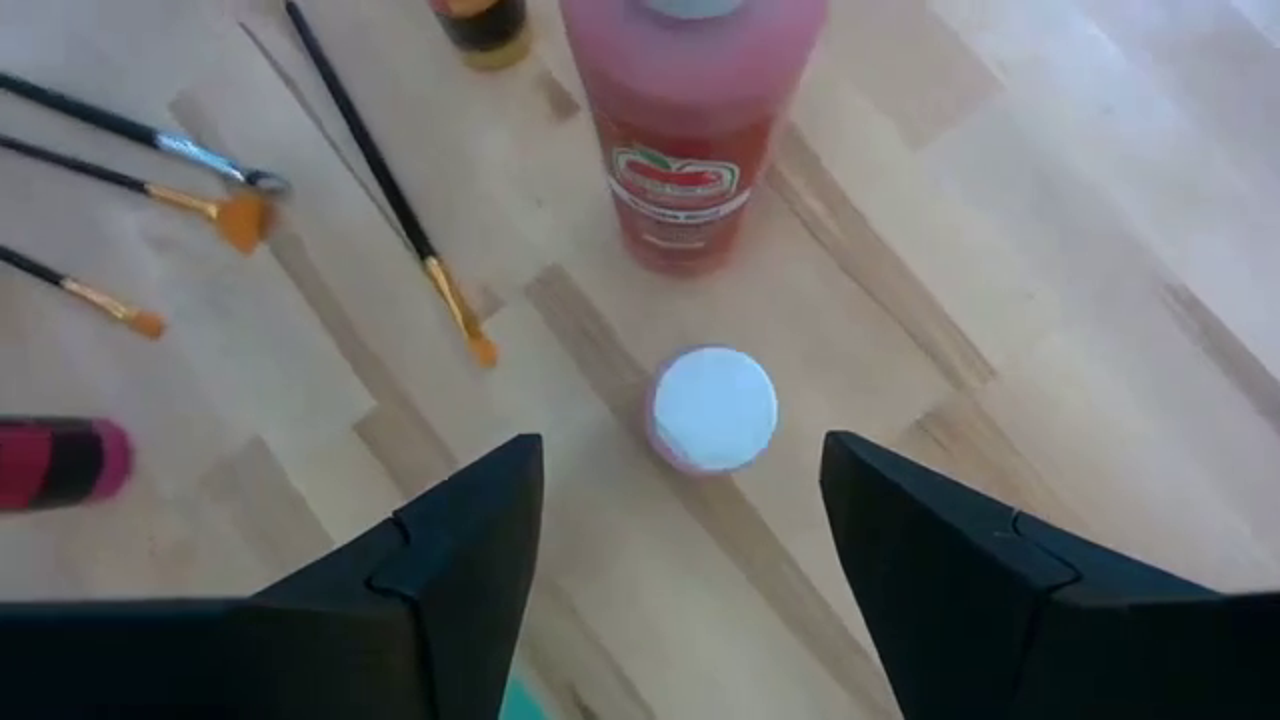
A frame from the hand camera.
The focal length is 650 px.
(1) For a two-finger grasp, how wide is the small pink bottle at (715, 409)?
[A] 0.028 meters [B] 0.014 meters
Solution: A
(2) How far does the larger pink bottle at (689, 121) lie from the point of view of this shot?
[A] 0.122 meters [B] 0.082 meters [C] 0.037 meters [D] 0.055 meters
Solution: A
